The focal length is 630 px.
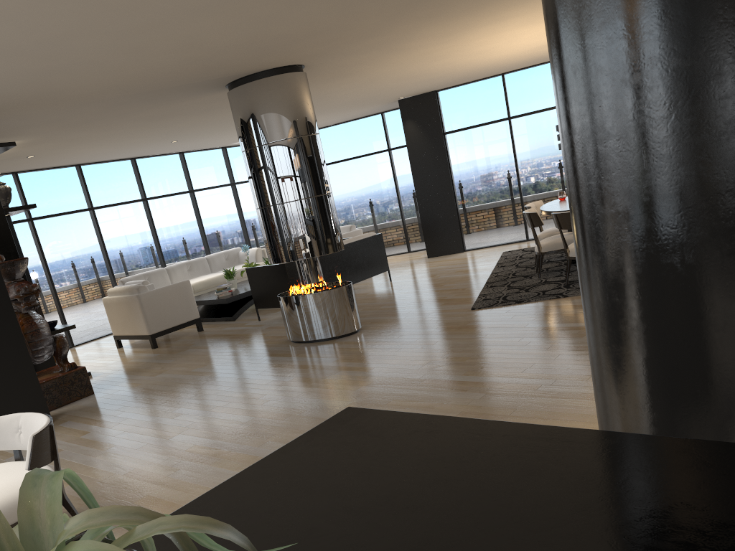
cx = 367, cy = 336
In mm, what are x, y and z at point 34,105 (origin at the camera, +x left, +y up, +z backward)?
(2882, 1996, -5488)

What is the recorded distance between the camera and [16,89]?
4.83 metres

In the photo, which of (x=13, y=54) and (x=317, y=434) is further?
(x=13, y=54)

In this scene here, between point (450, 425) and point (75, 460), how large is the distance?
4.31 meters

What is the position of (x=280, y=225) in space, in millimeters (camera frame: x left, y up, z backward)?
(892, 1132, -6483)

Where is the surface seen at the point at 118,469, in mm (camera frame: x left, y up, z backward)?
(1691, -907, -4307)

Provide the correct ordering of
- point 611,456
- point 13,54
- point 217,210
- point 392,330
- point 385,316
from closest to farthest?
point 611,456 → point 13,54 → point 392,330 → point 385,316 → point 217,210

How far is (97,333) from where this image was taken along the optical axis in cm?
1032

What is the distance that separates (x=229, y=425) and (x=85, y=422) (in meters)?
1.74

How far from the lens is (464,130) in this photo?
10580 mm

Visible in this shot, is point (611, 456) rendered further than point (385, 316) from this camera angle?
No

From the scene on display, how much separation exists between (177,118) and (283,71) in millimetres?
2259

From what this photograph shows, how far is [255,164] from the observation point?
641cm

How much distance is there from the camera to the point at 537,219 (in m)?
7.19

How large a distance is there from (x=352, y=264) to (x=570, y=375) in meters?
5.19

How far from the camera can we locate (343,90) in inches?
331

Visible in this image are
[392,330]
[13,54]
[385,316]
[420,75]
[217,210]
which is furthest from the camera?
[217,210]

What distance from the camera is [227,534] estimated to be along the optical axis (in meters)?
0.57

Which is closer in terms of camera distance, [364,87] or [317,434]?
[317,434]

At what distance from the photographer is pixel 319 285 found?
6705mm

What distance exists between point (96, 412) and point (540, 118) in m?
8.06

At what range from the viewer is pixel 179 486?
12.5 ft

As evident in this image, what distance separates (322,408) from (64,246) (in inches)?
282
